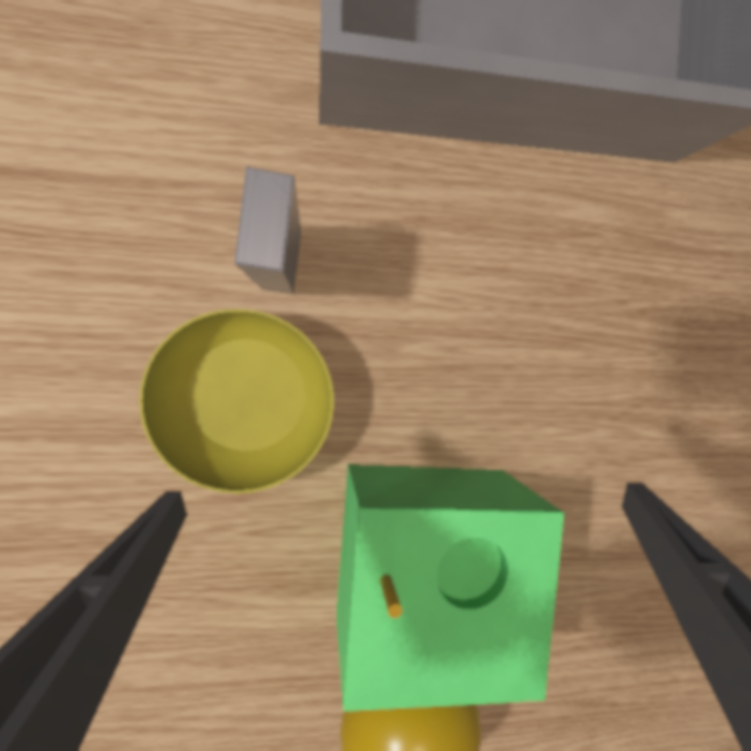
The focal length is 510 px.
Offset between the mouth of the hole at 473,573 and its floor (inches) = 0.3
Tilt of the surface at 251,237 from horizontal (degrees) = 1
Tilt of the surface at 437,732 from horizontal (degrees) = 36
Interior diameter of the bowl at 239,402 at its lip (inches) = 3.1
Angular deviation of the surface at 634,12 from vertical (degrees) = 90
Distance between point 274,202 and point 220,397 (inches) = 4.5
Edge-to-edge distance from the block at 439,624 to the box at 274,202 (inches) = 3.6
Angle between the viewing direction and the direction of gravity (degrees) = 8
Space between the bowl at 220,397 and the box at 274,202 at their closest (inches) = 0.5
